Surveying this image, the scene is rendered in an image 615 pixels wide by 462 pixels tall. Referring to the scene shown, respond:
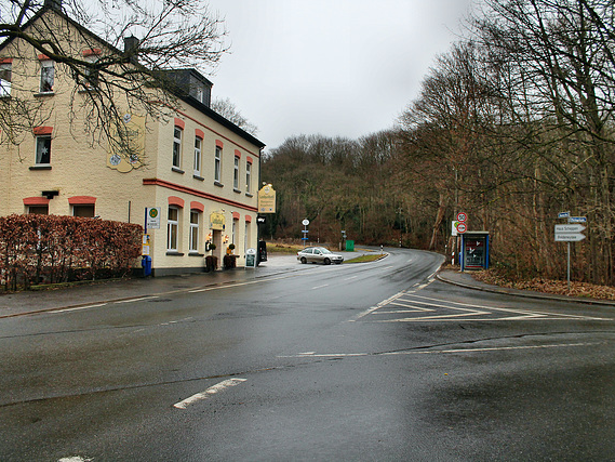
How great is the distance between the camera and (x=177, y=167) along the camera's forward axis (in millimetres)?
23385

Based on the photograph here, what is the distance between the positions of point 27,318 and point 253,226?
76.7 ft

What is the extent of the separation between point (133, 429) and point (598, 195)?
19.0 metres

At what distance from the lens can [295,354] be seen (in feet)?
22.7

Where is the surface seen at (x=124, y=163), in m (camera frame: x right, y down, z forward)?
(-8.00, -2.94, 21.73)

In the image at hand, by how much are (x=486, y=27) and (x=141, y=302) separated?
1447 cm

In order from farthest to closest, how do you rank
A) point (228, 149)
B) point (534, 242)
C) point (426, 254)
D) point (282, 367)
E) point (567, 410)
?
1. point (426, 254)
2. point (228, 149)
3. point (534, 242)
4. point (282, 367)
5. point (567, 410)

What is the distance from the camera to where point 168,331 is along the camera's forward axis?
8.57 m

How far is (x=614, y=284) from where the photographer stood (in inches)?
702

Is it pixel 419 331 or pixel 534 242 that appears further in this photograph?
pixel 534 242

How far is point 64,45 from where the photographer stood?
68.9 feet

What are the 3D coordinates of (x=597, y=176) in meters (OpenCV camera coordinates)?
(10.63, -1.98, 17.88)

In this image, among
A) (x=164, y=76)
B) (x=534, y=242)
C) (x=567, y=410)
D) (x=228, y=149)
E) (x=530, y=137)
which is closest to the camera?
(x=567, y=410)

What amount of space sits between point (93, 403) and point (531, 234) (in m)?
19.6

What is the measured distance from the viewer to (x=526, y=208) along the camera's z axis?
20999 mm

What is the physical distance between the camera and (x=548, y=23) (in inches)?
649

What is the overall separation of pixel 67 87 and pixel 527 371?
23078mm

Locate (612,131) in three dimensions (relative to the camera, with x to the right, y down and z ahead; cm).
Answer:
(1098, -358, 1753)

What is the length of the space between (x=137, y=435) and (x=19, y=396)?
1815 mm

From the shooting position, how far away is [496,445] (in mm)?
3751

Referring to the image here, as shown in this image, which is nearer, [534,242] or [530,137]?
[530,137]

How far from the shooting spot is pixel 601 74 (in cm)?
1572
